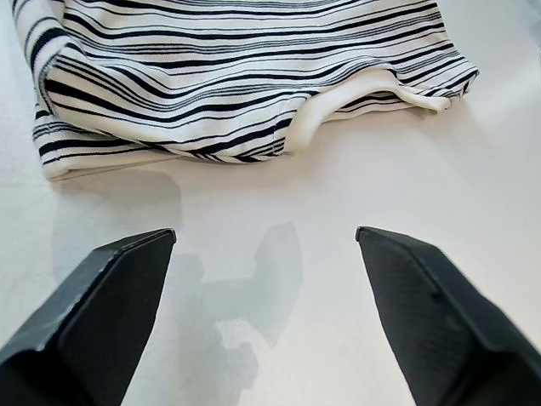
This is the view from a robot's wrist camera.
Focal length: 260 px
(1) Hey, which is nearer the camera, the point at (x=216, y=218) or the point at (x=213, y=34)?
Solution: The point at (x=216, y=218)
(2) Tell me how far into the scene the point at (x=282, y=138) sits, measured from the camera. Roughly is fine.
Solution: Around 16 centimeters
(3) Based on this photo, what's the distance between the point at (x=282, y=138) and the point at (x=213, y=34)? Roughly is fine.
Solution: Around 9 centimeters
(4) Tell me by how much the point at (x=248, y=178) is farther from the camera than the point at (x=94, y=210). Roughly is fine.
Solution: Around 3 centimeters
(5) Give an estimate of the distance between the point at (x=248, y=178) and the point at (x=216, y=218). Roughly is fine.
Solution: Around 3 centimeters
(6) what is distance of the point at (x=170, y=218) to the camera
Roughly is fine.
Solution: Around 14 centimeters
